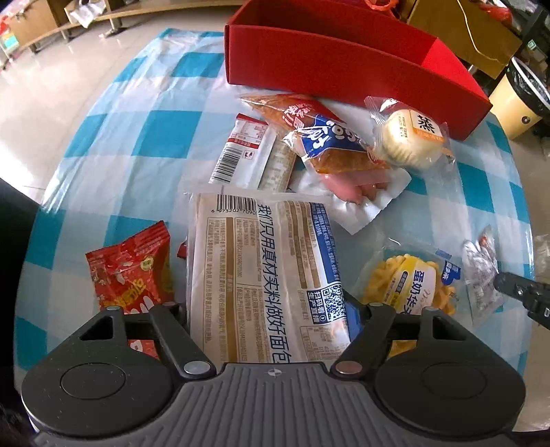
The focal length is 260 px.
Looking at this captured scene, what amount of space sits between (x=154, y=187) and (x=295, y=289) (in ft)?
0.450

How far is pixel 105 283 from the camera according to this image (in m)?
0.150

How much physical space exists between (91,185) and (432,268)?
0.283 meters

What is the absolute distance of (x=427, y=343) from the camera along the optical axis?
0.209ft

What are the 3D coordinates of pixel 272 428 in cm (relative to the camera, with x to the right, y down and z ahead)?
(0.0, 3.9, 4.1)

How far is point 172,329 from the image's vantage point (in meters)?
0.079

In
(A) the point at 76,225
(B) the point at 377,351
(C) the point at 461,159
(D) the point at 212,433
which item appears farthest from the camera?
(C) the point at 461,159

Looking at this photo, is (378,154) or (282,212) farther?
(378,154)

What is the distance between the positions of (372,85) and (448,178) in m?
0.123

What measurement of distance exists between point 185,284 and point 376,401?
0.149 m

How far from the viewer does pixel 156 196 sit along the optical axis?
187mm

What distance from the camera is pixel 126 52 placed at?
62.3 centimetres

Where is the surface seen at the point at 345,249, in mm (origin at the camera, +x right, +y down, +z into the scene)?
(54, 13, 187)

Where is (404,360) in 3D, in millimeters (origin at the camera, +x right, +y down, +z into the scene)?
(36, 35, 58)

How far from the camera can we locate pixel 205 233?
133 mm

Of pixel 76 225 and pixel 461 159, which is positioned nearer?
pixel 76 225

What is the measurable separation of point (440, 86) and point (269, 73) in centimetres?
16.9

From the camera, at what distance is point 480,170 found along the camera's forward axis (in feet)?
0.755

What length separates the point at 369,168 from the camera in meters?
0.182

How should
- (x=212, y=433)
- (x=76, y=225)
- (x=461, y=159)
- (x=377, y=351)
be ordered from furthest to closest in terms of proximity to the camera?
(x=461, y=159) → (x=76, y=225) → (x=377, y=351) → (x=212, y=433)

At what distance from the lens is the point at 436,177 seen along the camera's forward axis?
0.218m

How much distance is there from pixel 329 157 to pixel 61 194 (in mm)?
240
